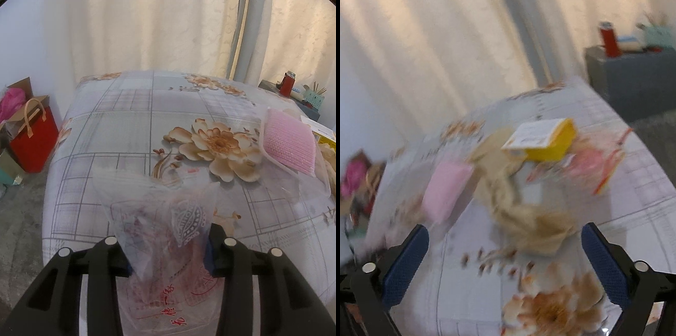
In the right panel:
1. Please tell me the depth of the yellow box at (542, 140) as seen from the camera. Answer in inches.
11.8 inches
